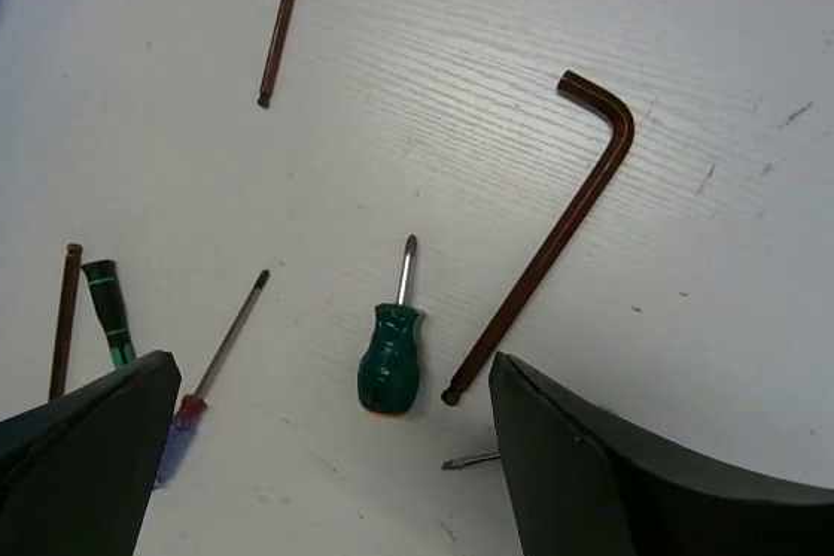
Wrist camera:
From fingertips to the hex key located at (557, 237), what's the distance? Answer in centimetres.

Estimated at 18.8 centimetres.

